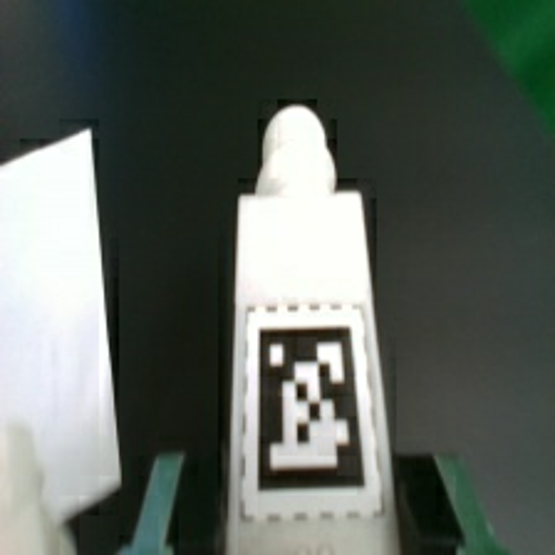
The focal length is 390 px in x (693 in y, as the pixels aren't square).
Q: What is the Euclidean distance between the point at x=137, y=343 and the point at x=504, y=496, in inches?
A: 6.4 inches
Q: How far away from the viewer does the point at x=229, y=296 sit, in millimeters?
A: 191 millimeters
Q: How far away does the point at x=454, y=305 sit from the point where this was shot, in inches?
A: 7.5 inches
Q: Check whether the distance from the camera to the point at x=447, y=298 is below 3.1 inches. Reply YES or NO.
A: NO
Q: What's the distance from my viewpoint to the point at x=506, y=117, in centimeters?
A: 24.0 centimeters
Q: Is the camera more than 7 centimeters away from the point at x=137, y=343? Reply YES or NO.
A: YES
